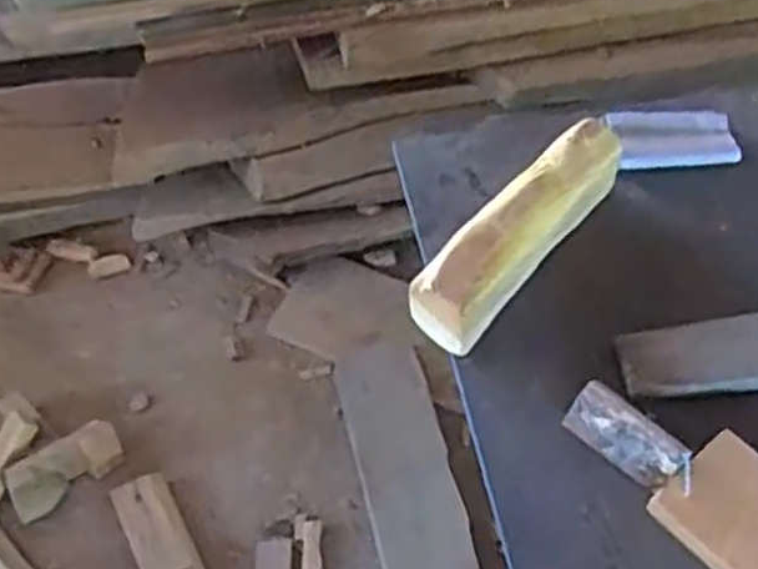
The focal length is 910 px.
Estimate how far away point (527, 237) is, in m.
0.549
